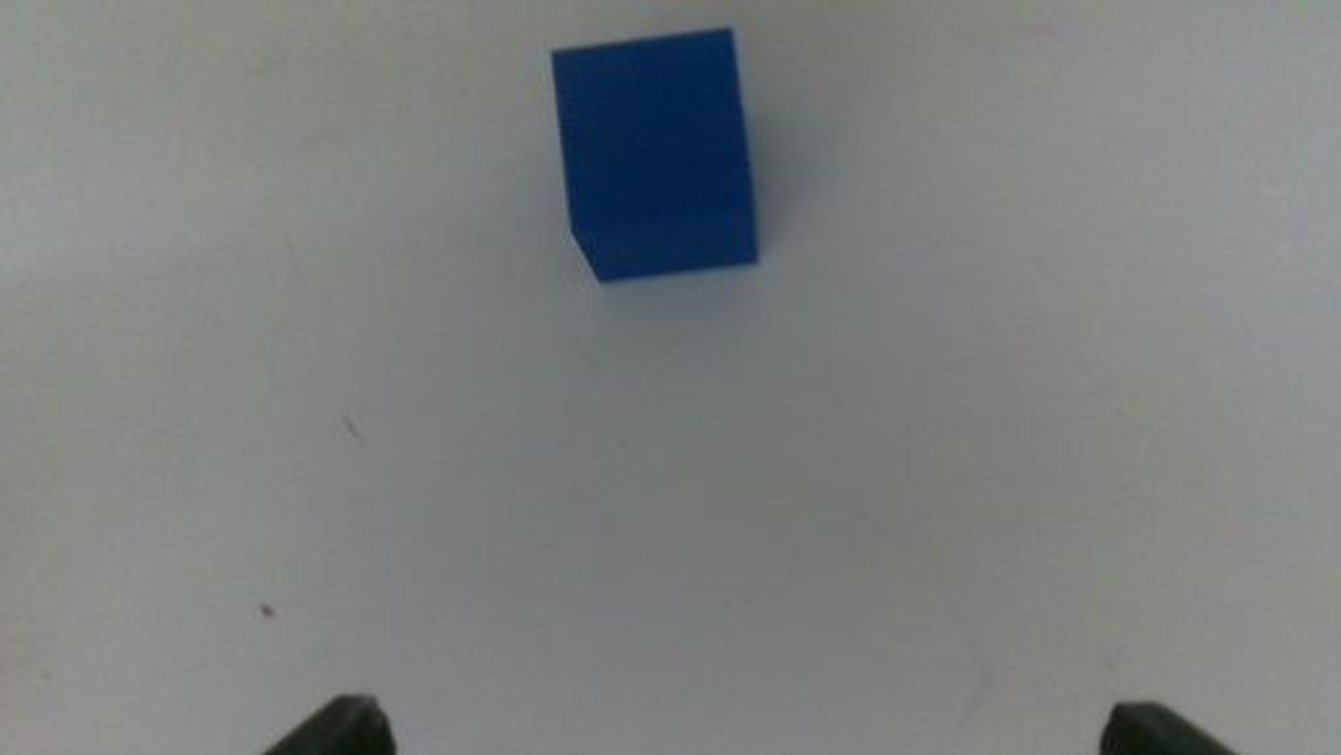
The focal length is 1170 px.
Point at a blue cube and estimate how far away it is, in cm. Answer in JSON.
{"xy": [662, 209], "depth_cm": 31.0}
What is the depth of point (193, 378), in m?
0.367
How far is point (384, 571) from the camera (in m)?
0.354
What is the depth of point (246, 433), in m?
0.363
